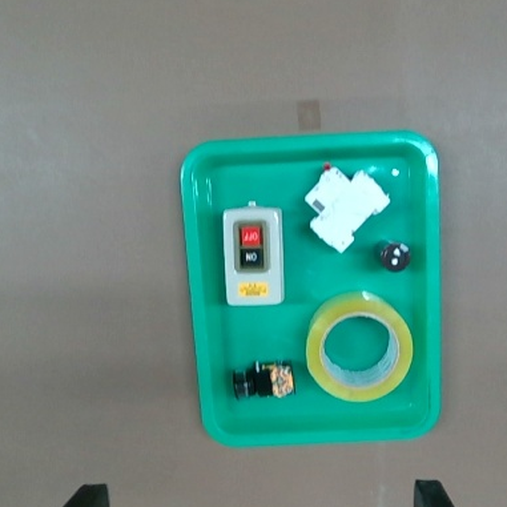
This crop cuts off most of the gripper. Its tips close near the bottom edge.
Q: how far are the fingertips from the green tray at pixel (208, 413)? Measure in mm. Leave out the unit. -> 421
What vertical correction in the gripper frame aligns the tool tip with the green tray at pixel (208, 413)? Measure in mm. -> down 102
